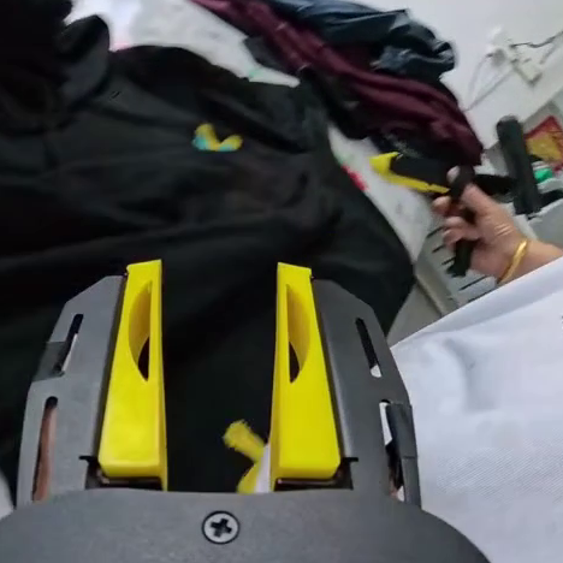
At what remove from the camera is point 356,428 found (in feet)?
0.24

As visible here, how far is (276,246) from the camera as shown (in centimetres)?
35.0

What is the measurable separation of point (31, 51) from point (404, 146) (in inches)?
30.79

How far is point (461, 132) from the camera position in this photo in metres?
0.72

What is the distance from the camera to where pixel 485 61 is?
147.3 cm

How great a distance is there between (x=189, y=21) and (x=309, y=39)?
0.30 m

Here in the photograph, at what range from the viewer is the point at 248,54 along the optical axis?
66.9cm

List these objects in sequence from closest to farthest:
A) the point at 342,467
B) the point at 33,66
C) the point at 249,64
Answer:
1. the point at 342,467
2. the point at 33,66
3. the point at 249,64

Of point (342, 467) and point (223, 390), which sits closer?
point (342, 467)

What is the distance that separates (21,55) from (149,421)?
424 millimetres

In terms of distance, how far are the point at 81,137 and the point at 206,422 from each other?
1.006 feet

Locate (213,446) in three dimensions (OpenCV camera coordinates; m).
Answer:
(-0.048, 0.127, 0.237)

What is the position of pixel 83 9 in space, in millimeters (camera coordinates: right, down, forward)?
(-344, -504, 422)

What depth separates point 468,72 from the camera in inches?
61.30

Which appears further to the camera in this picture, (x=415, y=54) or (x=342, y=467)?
(x=415, y=54)

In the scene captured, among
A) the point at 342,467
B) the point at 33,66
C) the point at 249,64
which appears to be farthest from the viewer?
the point at 249,64

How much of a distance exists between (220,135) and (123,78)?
0.16 meters

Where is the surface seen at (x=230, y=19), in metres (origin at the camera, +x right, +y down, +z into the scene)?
(-0.108, -0.668, 0.703)

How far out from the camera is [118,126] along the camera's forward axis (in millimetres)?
333

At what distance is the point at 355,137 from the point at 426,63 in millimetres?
288

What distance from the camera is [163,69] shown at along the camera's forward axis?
1.269ft

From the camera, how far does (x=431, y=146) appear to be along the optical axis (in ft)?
2.47

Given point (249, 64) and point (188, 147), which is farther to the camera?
point (249, 64)
